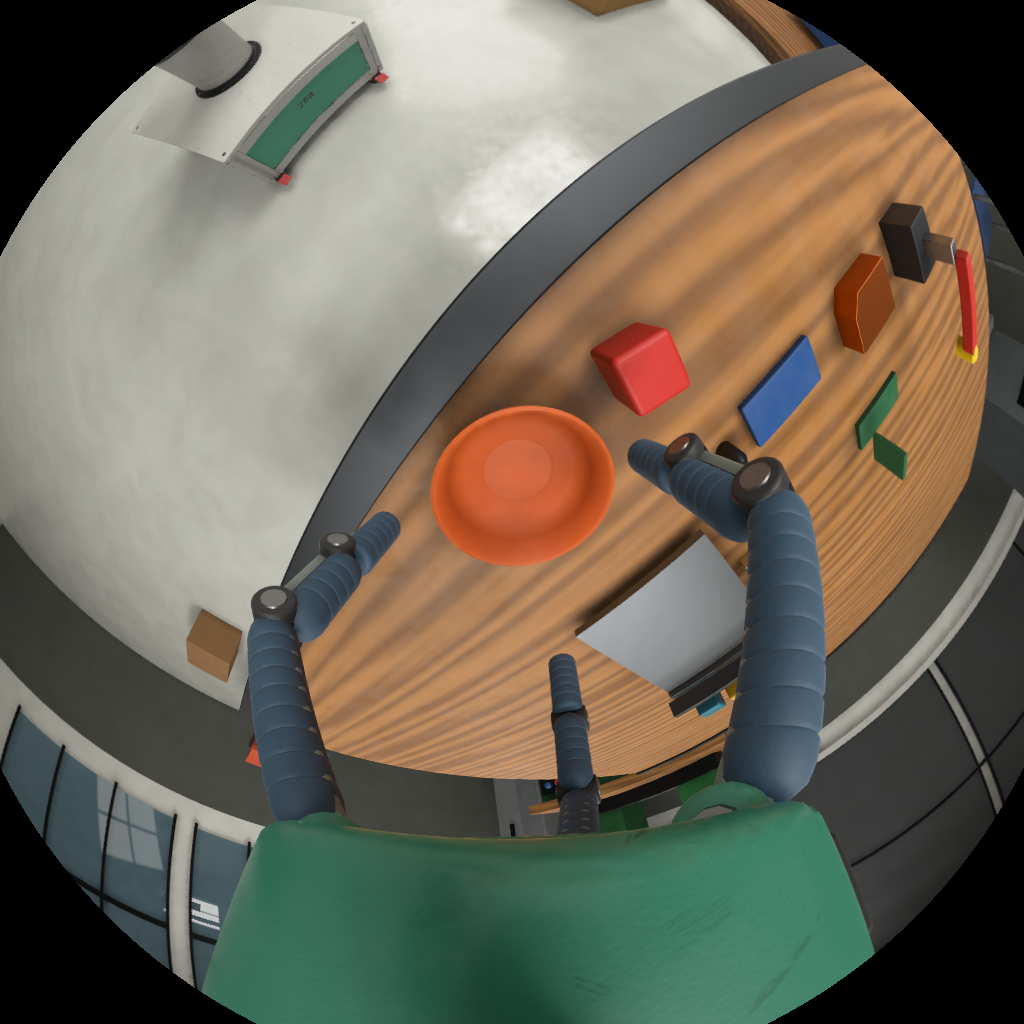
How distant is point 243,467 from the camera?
1021 mm

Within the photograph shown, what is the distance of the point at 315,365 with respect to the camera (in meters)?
0.885

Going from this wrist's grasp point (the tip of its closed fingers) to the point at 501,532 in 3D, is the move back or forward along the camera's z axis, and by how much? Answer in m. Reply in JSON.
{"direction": "forward", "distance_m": 0.075}

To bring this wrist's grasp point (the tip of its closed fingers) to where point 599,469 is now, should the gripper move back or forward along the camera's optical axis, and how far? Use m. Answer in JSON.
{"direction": "forward", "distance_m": 0.041}

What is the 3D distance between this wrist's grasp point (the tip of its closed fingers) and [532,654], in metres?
0.251

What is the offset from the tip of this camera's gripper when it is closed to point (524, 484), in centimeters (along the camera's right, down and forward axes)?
(0.0, -4.2, 6.9)

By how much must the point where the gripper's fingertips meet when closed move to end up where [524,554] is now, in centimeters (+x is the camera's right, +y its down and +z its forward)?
(0.0, 0.6, 6.8)

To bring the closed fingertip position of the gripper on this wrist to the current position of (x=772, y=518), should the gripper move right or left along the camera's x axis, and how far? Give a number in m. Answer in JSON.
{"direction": "right", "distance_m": 0.043}

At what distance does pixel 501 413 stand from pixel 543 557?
0.105 metres

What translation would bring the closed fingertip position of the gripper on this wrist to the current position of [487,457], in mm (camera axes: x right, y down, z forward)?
(-25, -58, 54)

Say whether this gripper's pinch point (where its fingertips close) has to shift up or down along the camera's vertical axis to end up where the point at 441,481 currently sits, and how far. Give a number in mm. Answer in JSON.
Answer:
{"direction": "up", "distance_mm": 40}

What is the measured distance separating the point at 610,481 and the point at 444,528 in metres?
0.104

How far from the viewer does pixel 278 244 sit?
24.99 inches

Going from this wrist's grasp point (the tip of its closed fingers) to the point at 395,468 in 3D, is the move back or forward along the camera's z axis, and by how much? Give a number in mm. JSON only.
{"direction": "forward", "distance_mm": 44}

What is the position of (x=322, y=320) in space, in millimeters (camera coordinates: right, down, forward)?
(-566, -572, 811)

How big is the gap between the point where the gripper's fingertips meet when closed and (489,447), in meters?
0.083

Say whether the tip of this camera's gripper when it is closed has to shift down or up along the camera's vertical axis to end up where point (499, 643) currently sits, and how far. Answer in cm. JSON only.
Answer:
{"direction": "down", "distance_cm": 11.8}

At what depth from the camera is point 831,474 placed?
0.284 metres

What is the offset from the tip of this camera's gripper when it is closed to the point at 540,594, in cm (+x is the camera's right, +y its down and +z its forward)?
(1.7, 5.3, 14.7)

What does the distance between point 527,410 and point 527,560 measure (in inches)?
4.09
